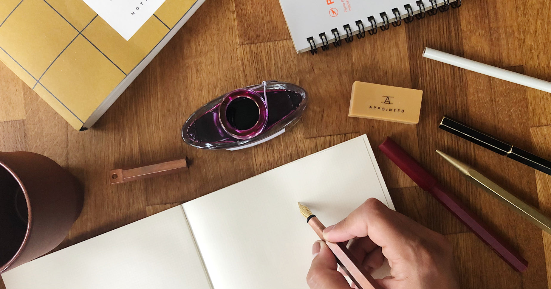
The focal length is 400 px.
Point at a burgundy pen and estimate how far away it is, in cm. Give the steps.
Location: (452, 204)
Edge pixels: (383, 142), (525, 269)
Span in the image = sqrt((525 - 383)^2 + (269 - 142)^2) = 191 px
Real span: about 13.8 cm
Distance = focal length * real span / span in the image = 400 * 13.8 / 191 = 28.9 cm
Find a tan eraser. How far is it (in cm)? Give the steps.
Location: (385, 103)
Edge pixels: (350, 98), (420, 107)
Span in the image = sqrt((420 - 350)^2 + (107 - 98)^2) = 71 px
Real span: about 5.2 cm
Distance = focal length * real span / span in the image = 400 * 5.2 / 71 = 29.3 cm
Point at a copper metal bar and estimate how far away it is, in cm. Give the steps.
Location: (147, 171)
Edge pixels: (109, 178), (187, 163)
Span in the image = sqrt((187 - 109)^2 + (178 - 163)^2) = 79 px
Real span: about 5.7 cm
Distance = focal length * real span / span in the image = 400 * 5.7 / 79 = 28.9 cm
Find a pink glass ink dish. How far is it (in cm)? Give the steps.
Location: (246, 116)
Edge pixels: (182, 136), (307, 97)
Span in the image = sqrt((307 - 182)^2 + (136 - 97)^2) = 131 px
Real span: about 9.4 cm
Distance = focal length * real span / span in the image = 400 * 9.4 / 131 = 28.7 cm
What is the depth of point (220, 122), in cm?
28.3
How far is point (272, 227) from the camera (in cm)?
29.6
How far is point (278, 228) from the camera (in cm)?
29.6
